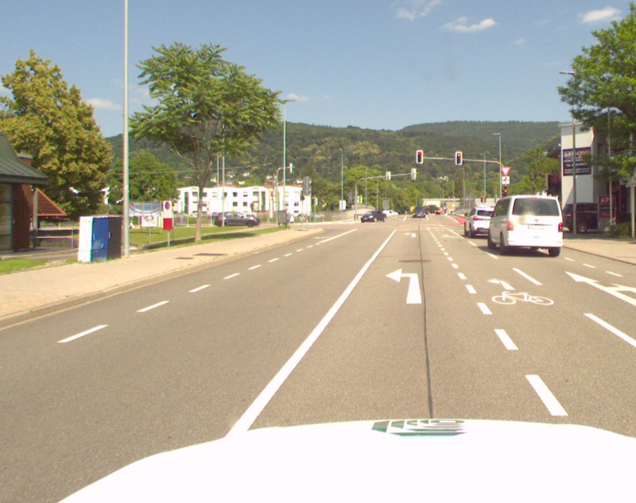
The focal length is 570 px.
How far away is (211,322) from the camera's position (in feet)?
26.8

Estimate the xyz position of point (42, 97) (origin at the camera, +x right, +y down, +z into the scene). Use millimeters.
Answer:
(-18028, -10334, 41044)

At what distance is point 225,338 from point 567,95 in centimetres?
2405

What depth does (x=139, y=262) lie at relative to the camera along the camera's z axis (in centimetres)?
1617

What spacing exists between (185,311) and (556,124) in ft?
125

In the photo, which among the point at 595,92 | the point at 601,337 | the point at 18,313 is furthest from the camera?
the point at 595,92

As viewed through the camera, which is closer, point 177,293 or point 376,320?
point 376,320

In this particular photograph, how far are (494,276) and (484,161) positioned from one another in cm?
3385

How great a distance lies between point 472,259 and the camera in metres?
15.5

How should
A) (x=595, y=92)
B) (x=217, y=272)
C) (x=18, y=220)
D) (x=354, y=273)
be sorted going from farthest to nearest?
1. (x=18, y=220)
2. (x=595, y=92)
3. (x=217, y=272)
4. (x=354, y=273)

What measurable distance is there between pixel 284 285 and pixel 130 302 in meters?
2.83

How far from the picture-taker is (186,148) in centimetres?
2645

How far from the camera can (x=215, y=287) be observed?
466 inches

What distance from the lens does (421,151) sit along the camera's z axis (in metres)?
44.1

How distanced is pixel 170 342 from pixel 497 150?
40.4 m

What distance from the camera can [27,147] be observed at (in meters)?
40.7

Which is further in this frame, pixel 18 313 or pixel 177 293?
pixel 177 293

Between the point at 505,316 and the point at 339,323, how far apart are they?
2.26 meters

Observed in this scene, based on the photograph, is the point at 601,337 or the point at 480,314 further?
the point at 480,314

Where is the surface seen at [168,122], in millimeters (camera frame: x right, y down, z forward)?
(-5889, -5269, 24193)

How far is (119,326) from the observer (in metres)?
8.29

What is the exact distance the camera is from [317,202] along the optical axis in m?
69.7

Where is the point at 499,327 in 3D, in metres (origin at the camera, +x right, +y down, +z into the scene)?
(2.30, 0.94, 6.90)
